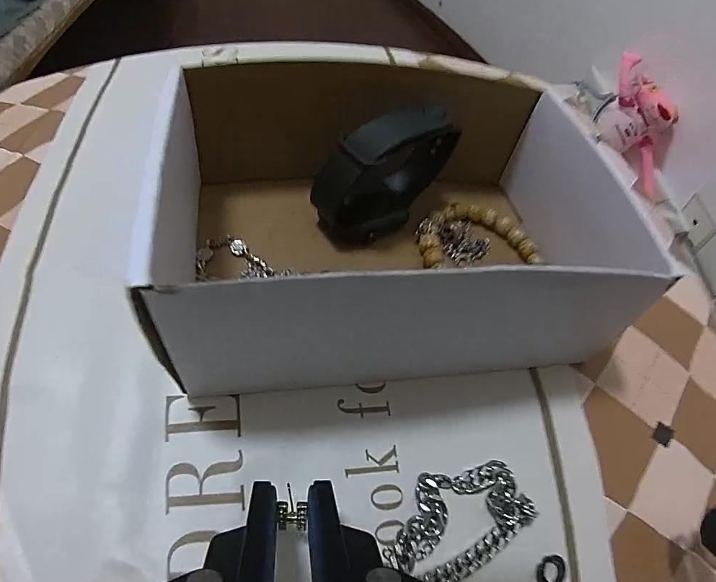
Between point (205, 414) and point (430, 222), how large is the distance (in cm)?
13.2

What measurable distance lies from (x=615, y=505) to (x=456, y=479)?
8.0 cm

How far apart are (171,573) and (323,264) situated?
137 millimetres

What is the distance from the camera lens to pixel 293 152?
208mm

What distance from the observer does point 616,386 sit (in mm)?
186

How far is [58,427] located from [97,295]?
0.06 metres

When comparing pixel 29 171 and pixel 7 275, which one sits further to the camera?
pixel 29 171

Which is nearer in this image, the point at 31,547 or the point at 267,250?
the point at 31,547

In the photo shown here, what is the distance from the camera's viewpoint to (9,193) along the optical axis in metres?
0.20

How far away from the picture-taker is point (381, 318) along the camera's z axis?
123mm

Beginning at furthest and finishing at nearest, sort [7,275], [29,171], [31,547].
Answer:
[29,171]
[7,275]
[31,547]

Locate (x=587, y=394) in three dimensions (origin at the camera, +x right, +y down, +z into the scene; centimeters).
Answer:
(10.7, 4.2, 18.0)

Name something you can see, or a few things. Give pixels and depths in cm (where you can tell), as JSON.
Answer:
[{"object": "small gold-coloured earring", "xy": [293, 516], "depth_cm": 13.1}, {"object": "desk", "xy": [55, 437], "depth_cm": 12.9}, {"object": "black wristband", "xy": [379, 177]}, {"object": "wooden bead bracelet", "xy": [494, 235]}, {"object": "thin silver chain", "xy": [235, 257]}, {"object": "open white cardboard box", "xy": [401, 329], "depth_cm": 13.1}]

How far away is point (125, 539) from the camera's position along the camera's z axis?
0.12m

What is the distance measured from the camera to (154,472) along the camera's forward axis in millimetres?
131

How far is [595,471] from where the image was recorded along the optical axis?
0.524 feet

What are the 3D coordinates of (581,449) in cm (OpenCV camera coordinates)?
(9.9, 6.2, 16.4)

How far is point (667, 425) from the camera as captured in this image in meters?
0.18
